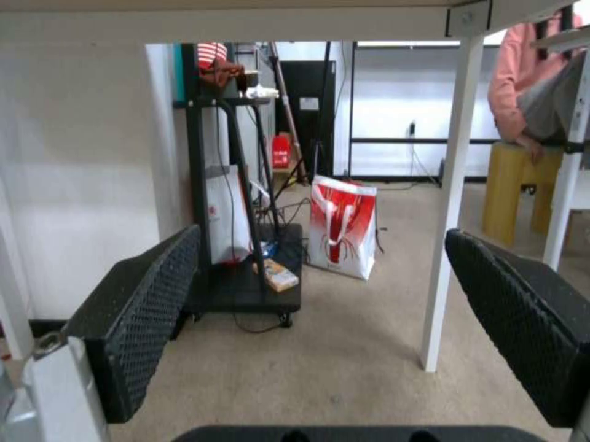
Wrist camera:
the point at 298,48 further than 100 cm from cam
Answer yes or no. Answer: Yes
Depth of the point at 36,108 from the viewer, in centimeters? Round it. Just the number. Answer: 81
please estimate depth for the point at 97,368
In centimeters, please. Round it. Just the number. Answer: 6
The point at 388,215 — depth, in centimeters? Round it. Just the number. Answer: 202
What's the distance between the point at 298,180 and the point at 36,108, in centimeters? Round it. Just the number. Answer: 207
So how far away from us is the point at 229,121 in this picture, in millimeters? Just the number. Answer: 931
